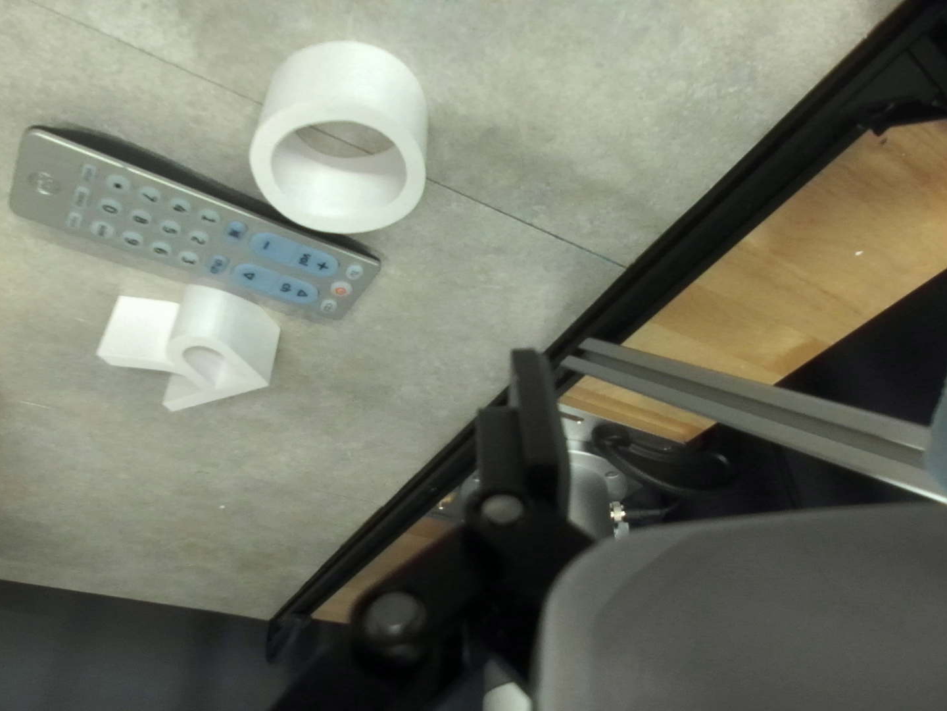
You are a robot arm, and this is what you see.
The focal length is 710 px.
The distance from the camera to the remote at (x=98, y=188) is 11 in.
